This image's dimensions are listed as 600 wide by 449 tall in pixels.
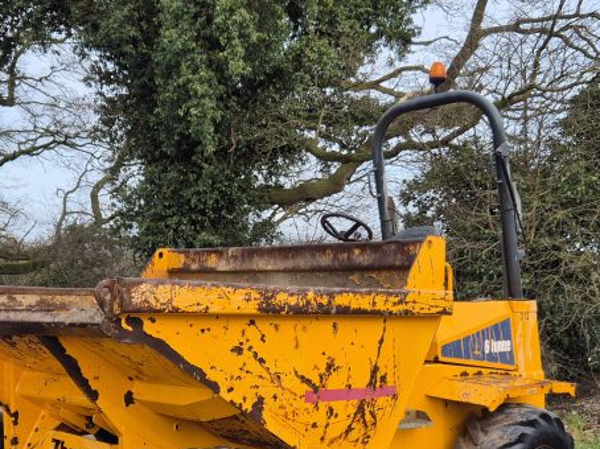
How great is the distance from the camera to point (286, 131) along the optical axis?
13.9 metres

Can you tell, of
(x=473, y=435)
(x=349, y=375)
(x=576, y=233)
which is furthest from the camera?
(x=576, y=233)

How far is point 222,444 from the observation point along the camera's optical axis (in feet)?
11.1

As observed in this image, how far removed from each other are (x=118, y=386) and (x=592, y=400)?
31.1 feet

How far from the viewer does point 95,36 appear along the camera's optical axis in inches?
585

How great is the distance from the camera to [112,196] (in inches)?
623

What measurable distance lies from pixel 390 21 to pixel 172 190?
17.7 ft

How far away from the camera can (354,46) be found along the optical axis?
1451cm

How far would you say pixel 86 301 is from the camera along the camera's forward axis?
2.59m

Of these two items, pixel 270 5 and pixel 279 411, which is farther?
pixel 270 5

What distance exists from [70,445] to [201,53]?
10.2 metres

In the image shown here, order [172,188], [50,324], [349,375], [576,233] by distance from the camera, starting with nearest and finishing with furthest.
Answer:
[50,324]
[349,375]
[576,233]
[172,188]

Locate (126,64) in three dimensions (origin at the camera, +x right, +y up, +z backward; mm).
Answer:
(-3089, 2811, -14717)

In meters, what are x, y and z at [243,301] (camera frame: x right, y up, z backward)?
(-0.20, -0.27, -2.83)

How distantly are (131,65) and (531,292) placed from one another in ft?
25.7

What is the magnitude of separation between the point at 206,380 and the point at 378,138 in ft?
9.24

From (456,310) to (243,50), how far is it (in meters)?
9.13

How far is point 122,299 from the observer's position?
2.50 metres

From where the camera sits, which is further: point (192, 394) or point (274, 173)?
point (274, 173)

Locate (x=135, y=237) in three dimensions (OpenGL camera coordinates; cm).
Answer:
(-301, -24, -1485)

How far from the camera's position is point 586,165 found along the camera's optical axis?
1157 centimetres

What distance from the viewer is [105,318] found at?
8.28 feet
